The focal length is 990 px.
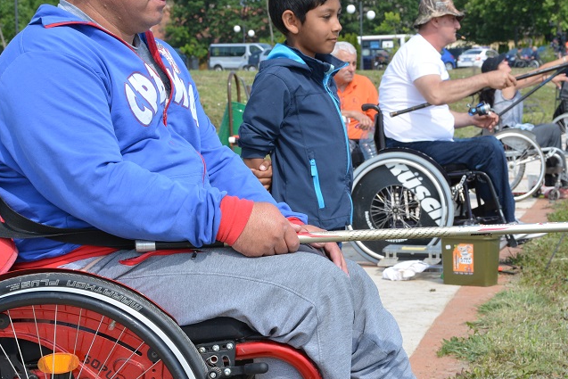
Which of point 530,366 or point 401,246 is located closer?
point 530,366

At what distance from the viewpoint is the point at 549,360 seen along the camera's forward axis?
4019 millimetres

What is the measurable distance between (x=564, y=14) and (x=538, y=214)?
41512 mm

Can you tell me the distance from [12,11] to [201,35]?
11331 mm

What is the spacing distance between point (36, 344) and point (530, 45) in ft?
171

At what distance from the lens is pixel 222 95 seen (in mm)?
18017

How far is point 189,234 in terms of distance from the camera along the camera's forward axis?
222 cm

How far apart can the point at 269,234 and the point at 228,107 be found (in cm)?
451

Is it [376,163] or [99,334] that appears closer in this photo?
[99,334]

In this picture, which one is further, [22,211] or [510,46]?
[510,46]

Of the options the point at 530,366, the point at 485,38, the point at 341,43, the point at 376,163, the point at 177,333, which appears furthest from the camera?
the point at 485,38

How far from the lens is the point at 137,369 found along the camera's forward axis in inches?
86.5

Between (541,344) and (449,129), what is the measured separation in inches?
95.7

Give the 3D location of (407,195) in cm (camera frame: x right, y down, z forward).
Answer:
(78, 4, 617)

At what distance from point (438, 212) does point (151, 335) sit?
4205 millimetres

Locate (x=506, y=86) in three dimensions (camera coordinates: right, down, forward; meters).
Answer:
(1.36, -0.63, 5.95)

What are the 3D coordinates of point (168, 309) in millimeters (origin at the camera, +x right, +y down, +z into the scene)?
(-259, 270, 2231)

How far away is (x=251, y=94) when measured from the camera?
13.7 feet

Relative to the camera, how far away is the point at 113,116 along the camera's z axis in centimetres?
230

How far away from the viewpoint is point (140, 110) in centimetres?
235

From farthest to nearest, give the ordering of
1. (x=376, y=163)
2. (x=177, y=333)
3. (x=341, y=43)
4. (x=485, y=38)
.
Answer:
(x=485, y=38)
(x=341, y=43)
(x=376, y=163)
(x=177, y=333)

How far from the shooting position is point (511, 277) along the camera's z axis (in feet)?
19.5

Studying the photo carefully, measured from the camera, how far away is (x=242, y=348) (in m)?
2.17
